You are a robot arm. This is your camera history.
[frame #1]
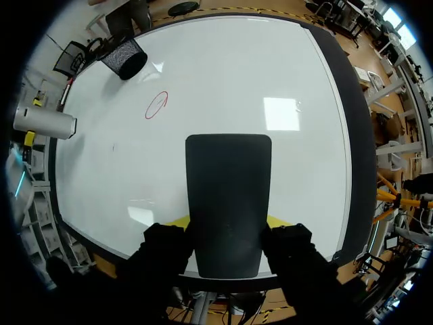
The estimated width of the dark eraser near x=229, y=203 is 1.9 inches.
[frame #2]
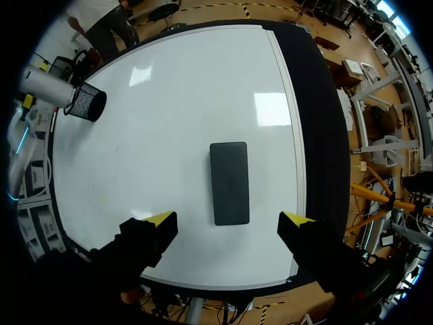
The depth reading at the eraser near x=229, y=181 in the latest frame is 7.0 inches.
